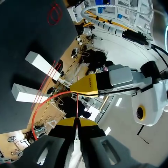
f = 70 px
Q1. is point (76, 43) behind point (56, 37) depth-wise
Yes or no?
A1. Yes

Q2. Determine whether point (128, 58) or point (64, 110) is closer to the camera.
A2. Looks like point (64, 110).

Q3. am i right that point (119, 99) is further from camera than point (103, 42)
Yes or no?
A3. Yes

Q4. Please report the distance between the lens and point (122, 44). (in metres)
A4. It's 2.11 m away.

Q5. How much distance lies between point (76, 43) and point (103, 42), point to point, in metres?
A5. Just about 1.33 m.

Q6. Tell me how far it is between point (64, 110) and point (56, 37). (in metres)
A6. That's roughly 1.60 m.

